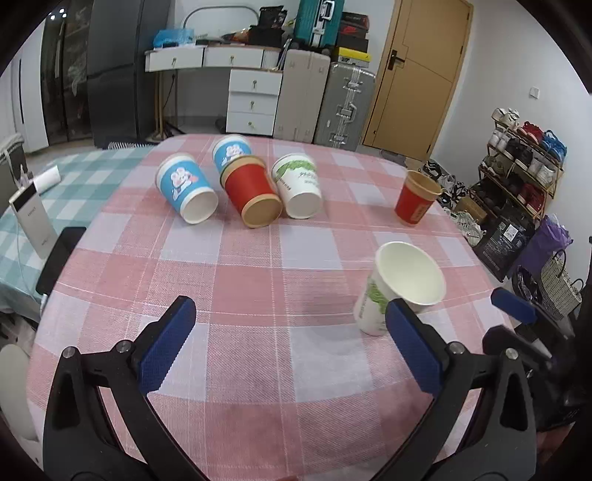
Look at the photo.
### distance from camera to the red cup at (x=416, y=198) (millimetres)?
378 mm

### distance from camera to the surface at (x=425, y=107) (millimetres)?
2149 mm

### distance from camera to the surface at (x=205, y=387) (millimetres)?
171 mm

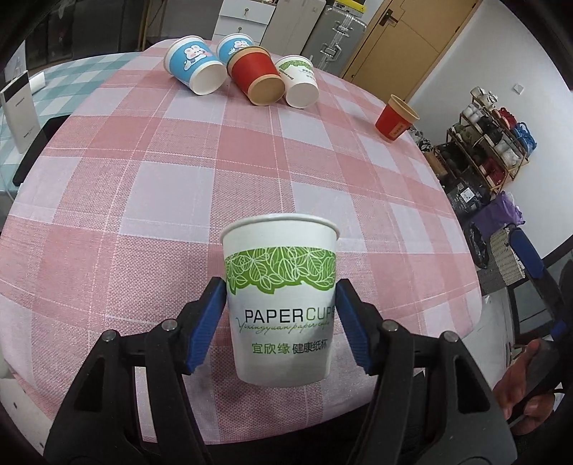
### distance from camera to the red cup at (x=395, y=117) (millimetres)?
384 mm

### distance from camera to the white paper cup at (x=281, y=296) (millimetres)?
95 mm

### distance from camera to the pink checked table at (x=179, y=185) (millimetres)?
195 mm

